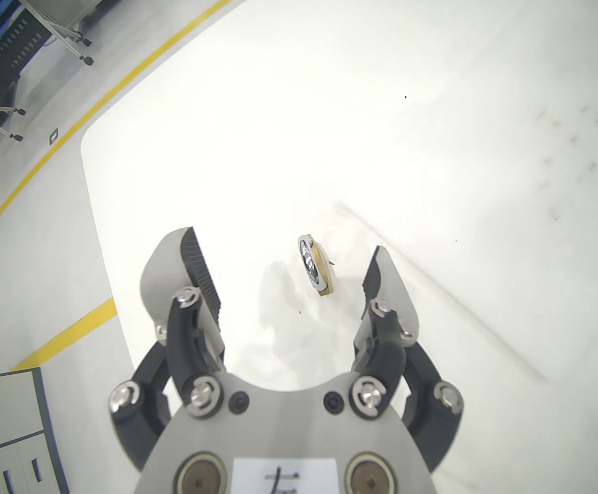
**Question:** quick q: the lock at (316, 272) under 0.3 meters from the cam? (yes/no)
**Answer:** yes

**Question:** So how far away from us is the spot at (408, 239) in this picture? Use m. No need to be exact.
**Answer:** 0.18 meters

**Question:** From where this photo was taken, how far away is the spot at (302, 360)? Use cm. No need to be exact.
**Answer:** 18 centimeters

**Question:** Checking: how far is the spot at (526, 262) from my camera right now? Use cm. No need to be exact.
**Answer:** 16 centimeters

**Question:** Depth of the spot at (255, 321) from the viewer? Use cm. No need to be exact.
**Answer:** 20 centimeters

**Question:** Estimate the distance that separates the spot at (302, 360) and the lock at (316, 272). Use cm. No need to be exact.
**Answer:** 8 centimeters

